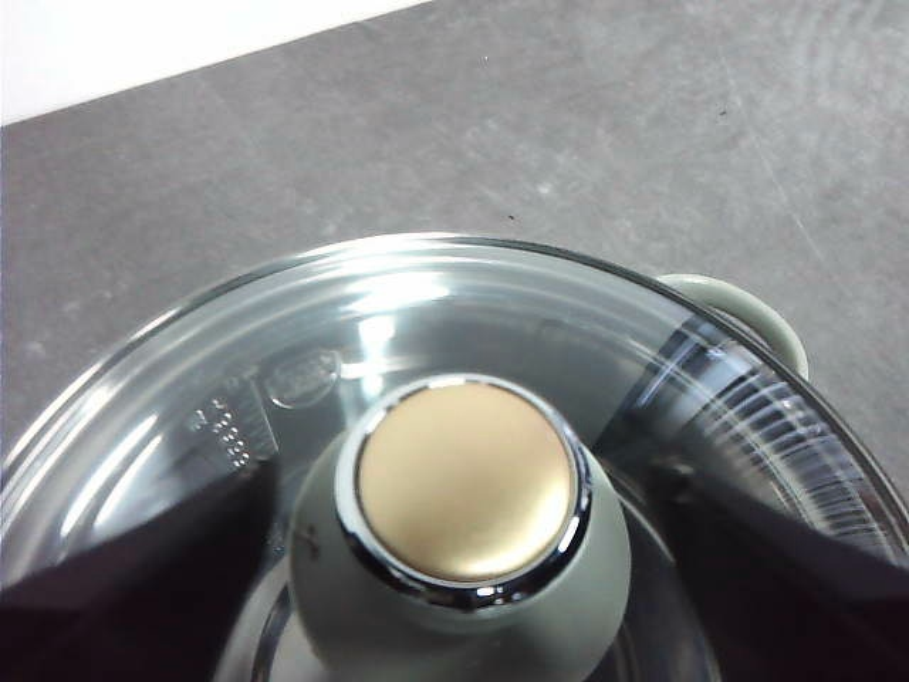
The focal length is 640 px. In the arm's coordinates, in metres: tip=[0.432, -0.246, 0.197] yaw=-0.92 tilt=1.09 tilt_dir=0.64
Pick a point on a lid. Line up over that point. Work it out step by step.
Lid: pixel (250, 375)
Spot straight below the gripper: (464, 472)
Gap right in the image ≈ -0.068 m
Gap up in the image ≈ 0.062 m
Image right, in the arm's axes = (cos(yaw), sin(yaw)) = (cos(-0.92), sin(-0.92)) = (0.606, -0.796)
Image up, in the arm's axes = (-sin(yaw), cos(yaw)) = (0.796, 0.606)
Move = gap right × image right + gap up × image up = -0.068 × (0.606, -0.796) + 0.062 × (0.796, 0.606) = (0.008, 0.092) m
New position = tip + move = (0.432, -0.246) + (0.008, 0.092) = (0.440, -0.154) m
Length of the move = √(0.008² + 0.092²) = 0.092 m
Lined up before moving (within 0.02 m)? 0.092 ≥ 0.02, so no
